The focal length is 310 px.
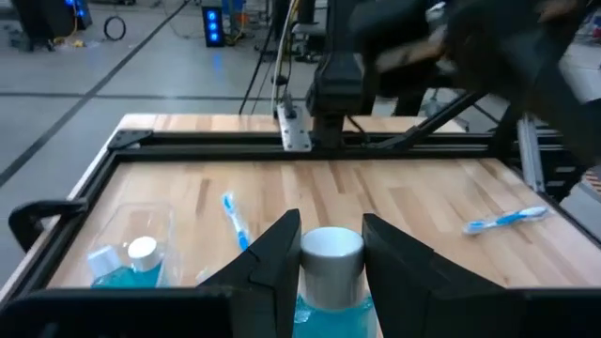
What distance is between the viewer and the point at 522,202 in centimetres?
51.1

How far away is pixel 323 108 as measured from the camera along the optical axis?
0.502 meters

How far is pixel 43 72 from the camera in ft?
9.067

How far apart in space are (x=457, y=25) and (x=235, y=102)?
8.562 ft

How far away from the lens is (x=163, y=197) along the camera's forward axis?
0.451m

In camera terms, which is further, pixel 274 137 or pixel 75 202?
pixel 274 137

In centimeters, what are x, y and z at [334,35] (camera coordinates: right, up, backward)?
(4.7, 20.6, -45.6)

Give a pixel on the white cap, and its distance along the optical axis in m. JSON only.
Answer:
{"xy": [331, 246], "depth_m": 0.095}

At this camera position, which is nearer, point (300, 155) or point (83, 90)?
point (300, 155)

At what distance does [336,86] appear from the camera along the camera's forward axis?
47.2cm

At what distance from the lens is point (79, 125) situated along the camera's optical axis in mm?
2137

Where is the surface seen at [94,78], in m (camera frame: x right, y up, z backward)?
(-1.921, 0.861, -2.769)

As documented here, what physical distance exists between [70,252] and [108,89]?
9.140ft

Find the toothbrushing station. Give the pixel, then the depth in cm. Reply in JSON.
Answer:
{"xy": [136, 246], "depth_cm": 26.5}

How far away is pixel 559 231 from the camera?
46.1 cm

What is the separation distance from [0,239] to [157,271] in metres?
1.636

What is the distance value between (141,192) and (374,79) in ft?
1.345

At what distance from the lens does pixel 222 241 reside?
0.395 meters

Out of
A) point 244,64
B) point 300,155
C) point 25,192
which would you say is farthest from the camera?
point 244,64
